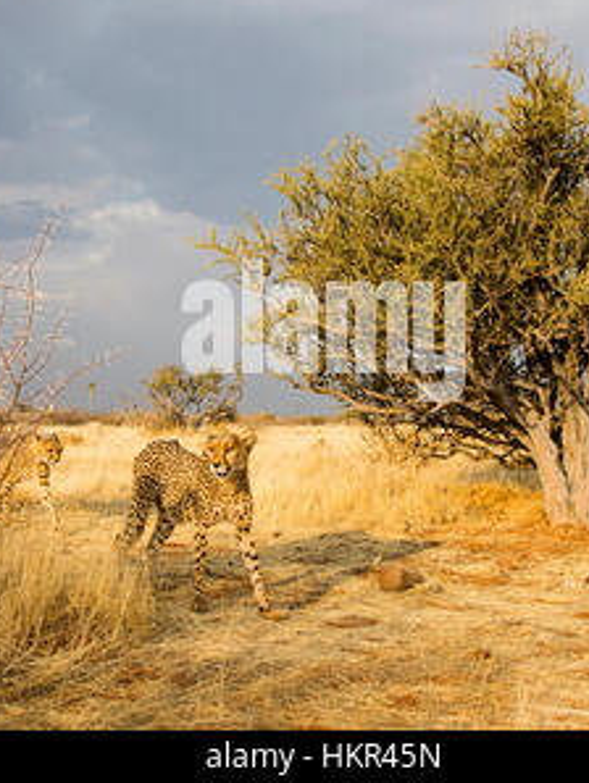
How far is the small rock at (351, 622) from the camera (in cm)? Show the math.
Edge pixels: (326, 622), (377, 622)
True size ≈ 38.2 cm
Size in the image = 377 − 326 = 51 px
Focal length ≈ 730 px
Distance from the camera = focal length × true size ÷ size in the image = 730 × 38.2 ÷ 51 = 546.8 cm
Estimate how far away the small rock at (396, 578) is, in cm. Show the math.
Edge pixels: (376, 578), (421, 578)
True size ≈ 40.5 cm
Size in the image = 421 − 376 = 45 px
Distance from the camera = focal length × true size ÷ size in the image = 730 × 40.5 ÷ 45 = 657.0 cm
